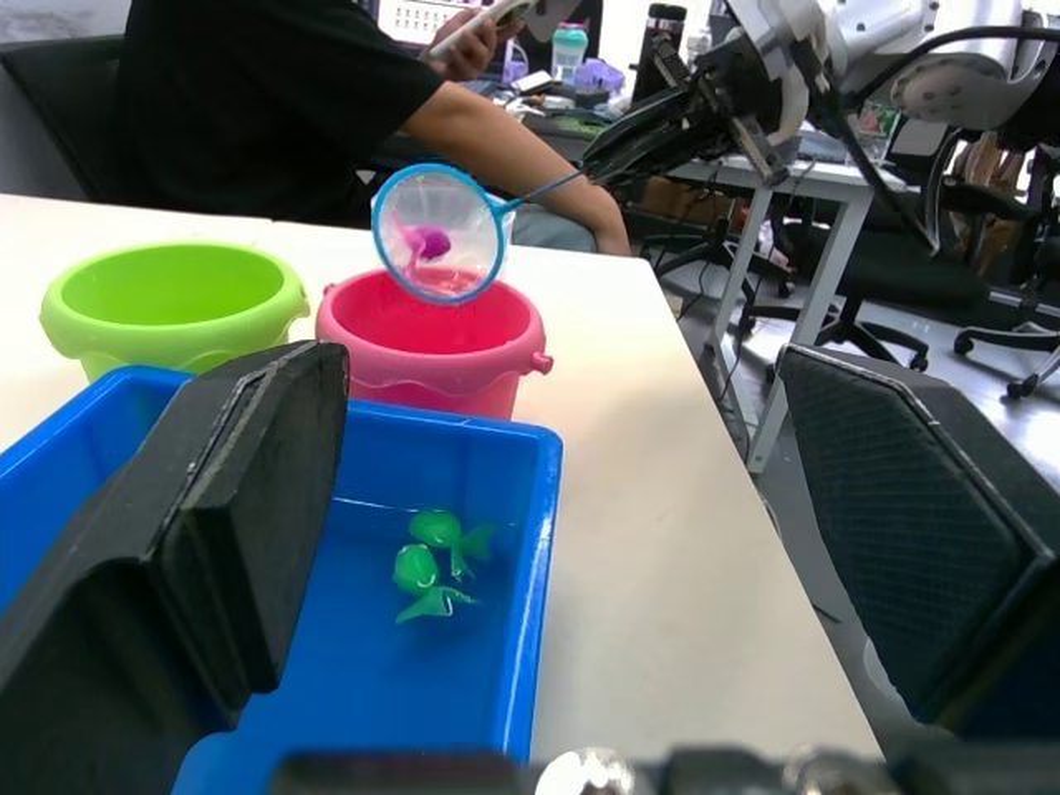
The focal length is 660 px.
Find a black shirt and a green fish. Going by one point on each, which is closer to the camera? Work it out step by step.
Black shirt: at (255, 103), depth ≈ 80.4 cm
Green fish: at (414, 563), depth ≈ 24.7 cm
Depths: 24.7 < 80.4
Answer: green fish
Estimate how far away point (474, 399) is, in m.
0.290
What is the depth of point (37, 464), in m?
0.214
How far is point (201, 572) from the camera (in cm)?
5.7
